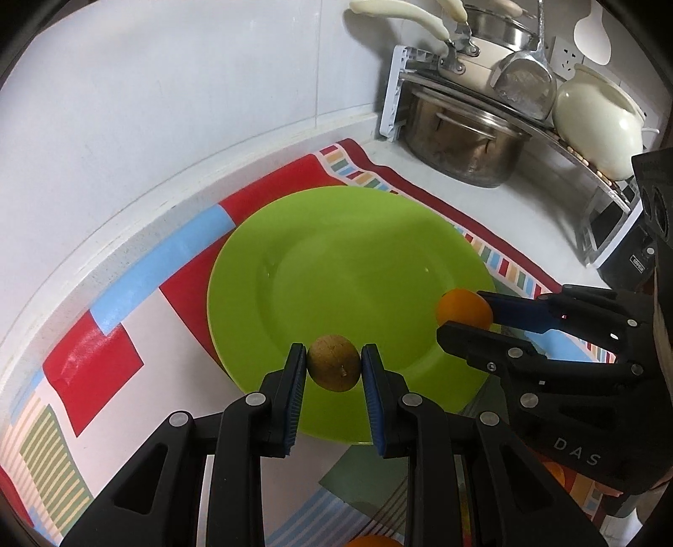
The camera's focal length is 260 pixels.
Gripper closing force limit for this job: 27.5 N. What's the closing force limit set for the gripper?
27.5 N

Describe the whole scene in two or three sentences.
A kitchen counter with a colorful patterned covering has a large empty green plate on it. One black gripper holds a small brown round item in front of the plate, and a second one from the right is at an orange round item. Pots and utensils sit on and under a metal rack at the back, against a white wall.

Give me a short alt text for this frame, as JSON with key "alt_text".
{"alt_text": "Black grippers holding small round items over a green plate on a kitchen counter"}

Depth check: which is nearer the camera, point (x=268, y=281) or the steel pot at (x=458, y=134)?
point (x=268, y=281)

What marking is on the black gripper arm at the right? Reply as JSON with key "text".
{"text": "DAS"}

